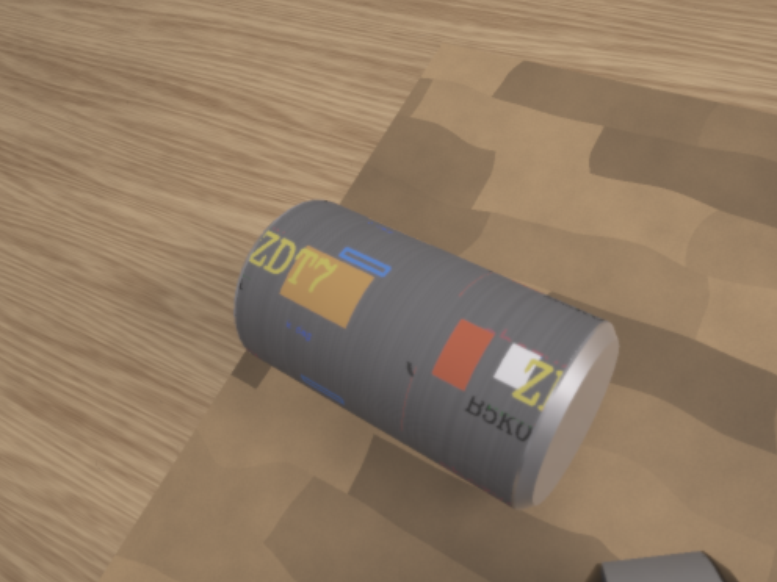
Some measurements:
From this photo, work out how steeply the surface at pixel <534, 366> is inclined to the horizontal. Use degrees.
1
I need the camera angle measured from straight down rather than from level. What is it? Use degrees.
32
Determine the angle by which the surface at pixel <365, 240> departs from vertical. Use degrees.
61
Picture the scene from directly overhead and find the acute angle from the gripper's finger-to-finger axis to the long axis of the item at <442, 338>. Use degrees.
34
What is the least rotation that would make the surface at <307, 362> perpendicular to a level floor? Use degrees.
31
